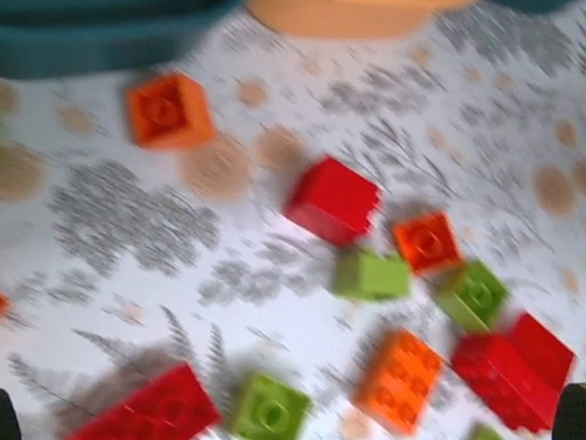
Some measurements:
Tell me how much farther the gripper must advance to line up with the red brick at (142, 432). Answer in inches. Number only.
4.2
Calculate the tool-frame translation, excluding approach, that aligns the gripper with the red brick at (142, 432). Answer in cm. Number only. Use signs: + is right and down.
(-6.0, 12.3)
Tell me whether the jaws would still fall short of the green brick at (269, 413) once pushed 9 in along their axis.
No.
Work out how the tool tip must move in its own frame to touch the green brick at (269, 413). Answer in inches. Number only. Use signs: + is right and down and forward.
(-0.2, 5.3, 5.0)
